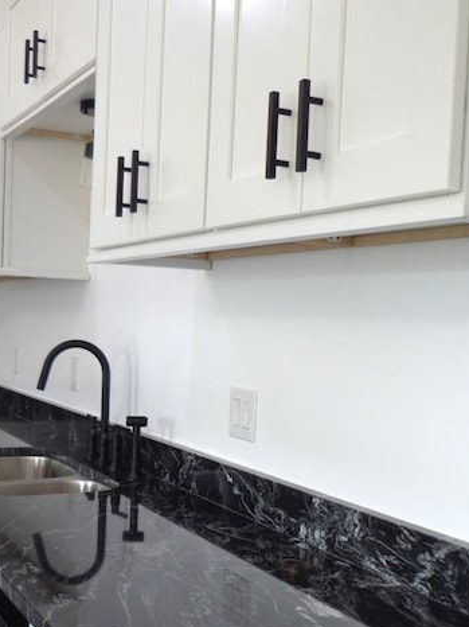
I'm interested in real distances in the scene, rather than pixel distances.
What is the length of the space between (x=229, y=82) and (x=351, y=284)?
0.42 meters

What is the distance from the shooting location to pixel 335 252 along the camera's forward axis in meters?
1.54

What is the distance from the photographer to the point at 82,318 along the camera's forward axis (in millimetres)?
2763

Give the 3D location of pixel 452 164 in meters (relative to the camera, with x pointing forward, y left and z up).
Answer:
(0.90, -0.23, 0.16)

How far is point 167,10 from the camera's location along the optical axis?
1.54 meters

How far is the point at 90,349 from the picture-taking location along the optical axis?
2188 mm

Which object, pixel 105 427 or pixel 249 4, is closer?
pixel 249 4

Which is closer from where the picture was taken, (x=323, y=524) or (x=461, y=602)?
(x=461, y=602)

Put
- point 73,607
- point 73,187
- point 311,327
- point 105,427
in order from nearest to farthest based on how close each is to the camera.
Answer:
point 73,607, point 311,327, point 105,427, point 73,187

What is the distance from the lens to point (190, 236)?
144 cm

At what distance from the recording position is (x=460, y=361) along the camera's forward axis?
4.11 feet

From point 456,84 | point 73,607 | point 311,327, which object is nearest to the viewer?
point 456,84

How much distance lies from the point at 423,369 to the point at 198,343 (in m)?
0.78

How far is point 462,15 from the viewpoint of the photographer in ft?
2.97

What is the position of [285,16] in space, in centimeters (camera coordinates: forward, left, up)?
(118, -7, 42)

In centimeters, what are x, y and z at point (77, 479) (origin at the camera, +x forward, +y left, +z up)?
(219, 43, -46)

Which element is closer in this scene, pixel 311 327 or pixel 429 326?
pixel 429 326

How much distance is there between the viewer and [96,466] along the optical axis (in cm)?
220

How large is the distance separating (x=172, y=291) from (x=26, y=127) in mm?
804

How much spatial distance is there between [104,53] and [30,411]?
1.78 m

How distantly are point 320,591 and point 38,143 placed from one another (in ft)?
6.33

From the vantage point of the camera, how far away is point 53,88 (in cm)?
213

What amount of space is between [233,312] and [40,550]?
28.4 inches
